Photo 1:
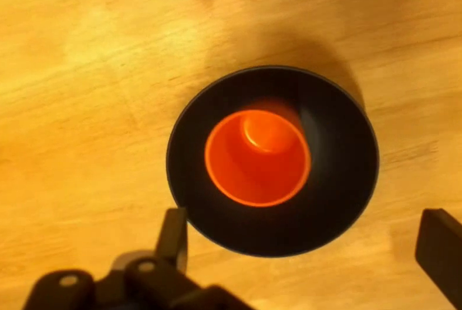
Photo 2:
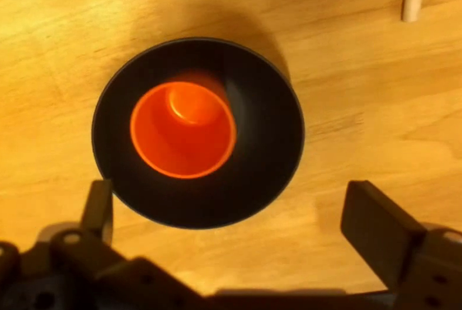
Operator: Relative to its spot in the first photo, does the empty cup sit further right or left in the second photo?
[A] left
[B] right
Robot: A
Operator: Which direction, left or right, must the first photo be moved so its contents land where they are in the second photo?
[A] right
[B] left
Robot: B
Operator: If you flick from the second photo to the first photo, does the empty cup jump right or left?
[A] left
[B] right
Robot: B
